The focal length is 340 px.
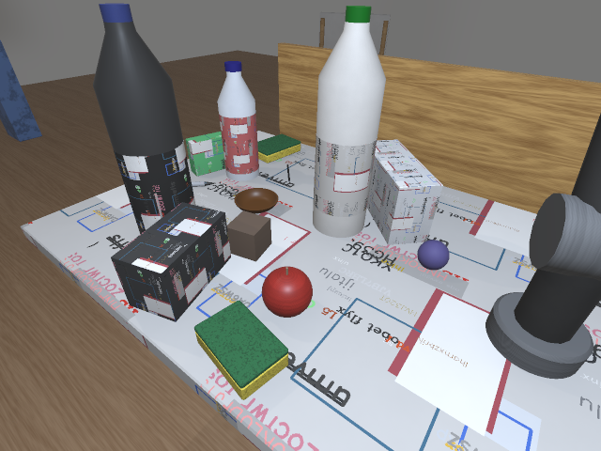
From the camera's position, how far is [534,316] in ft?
1.15

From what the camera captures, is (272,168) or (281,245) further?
(272,168)

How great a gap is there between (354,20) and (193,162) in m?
0.42

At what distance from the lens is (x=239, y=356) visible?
34.1 cm

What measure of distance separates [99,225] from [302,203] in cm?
34.7

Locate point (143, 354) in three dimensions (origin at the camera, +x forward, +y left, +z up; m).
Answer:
(1.109, 0.510, -0.419)

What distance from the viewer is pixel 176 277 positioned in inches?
15.27

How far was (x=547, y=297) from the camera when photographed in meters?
0.33

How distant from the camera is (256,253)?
49.3cm

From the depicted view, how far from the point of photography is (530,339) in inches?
13.93

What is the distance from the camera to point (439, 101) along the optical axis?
28.45 inches

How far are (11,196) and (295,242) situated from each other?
2.10 meters

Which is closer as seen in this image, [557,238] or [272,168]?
[557,238]

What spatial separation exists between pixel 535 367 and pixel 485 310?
3.51 inches

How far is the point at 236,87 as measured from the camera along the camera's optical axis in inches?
24.00

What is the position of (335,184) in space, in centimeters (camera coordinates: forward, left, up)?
(49.6, -5.1, 5.9)

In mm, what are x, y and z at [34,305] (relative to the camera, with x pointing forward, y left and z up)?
(1268, 987, -298)

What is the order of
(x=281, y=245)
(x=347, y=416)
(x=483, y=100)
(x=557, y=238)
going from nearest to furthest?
(x=557, y=238), (x=347, y=416), (x=281, y=245), (x=483, y=100)

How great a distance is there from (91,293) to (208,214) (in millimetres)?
192

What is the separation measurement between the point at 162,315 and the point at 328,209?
27.2cm

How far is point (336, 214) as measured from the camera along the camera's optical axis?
0.52 m

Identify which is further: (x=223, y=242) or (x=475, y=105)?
(x=475, y=105)

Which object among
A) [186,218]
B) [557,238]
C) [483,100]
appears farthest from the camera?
[483,100]
